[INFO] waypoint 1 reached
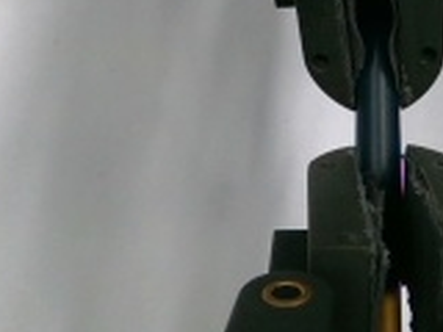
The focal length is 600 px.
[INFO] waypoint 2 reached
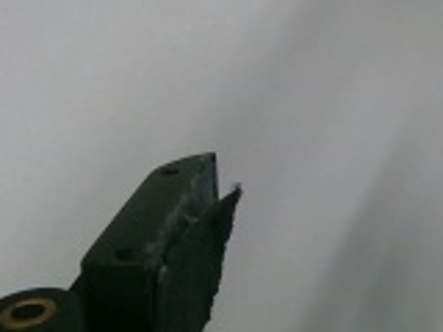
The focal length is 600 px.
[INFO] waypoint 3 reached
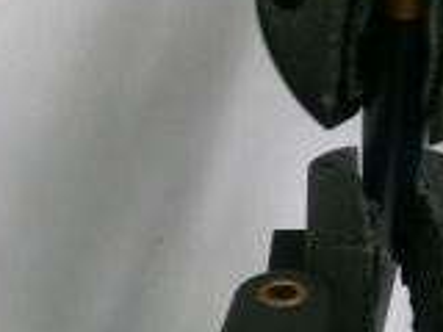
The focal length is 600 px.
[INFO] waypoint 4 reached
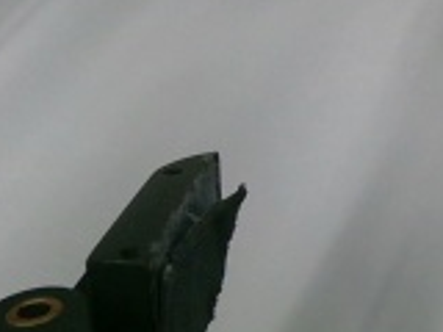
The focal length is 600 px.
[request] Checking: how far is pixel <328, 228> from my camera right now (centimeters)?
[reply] About 18.2 cm from the camera.
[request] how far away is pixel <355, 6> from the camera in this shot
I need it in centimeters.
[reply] Looks like 21.6 cm.
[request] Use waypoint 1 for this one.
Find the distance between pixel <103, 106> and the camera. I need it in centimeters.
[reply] It's 21.0 cm away.
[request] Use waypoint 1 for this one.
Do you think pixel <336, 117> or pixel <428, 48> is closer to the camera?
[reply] Pixel <428, 48> is the nearer one.
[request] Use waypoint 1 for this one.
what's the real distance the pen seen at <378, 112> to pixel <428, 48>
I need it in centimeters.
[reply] 1.2 cm
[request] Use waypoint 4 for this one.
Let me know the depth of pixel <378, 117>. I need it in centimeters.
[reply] Approximately 19.5 cm.
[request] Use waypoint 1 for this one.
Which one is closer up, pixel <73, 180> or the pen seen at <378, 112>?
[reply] The pen seen at <378, 112>, I think.
